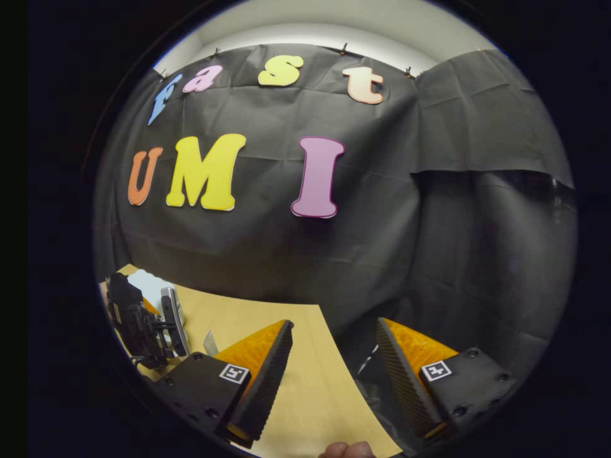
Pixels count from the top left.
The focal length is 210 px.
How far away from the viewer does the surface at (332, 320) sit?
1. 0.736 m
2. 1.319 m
1
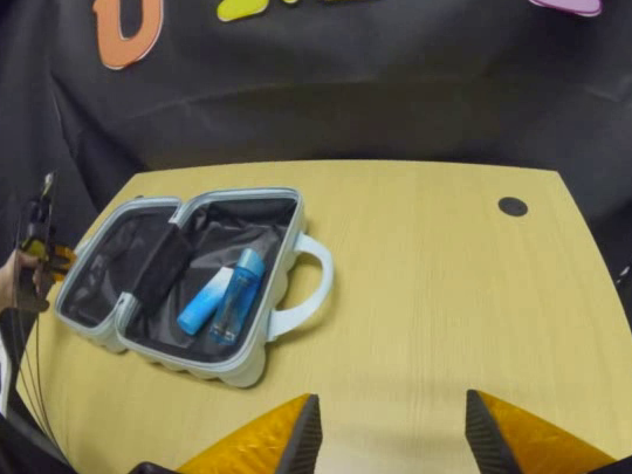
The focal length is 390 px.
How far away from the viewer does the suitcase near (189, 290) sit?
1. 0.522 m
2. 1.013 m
1
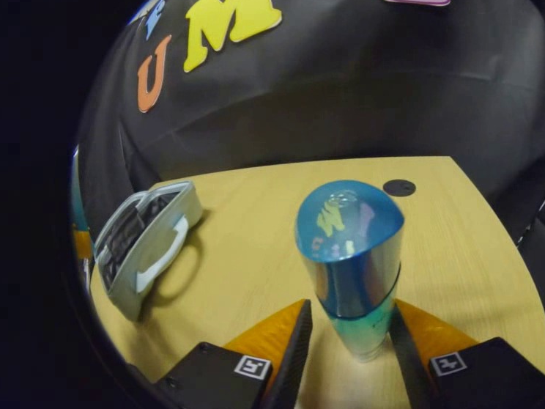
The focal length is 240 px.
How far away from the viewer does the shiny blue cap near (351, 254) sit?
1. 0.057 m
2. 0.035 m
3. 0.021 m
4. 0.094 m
1
